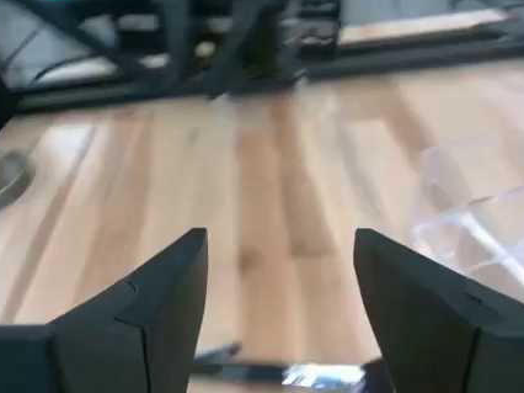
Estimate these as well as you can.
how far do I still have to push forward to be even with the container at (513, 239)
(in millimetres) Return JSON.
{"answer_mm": 179}
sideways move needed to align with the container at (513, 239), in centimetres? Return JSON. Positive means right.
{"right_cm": 20.2}
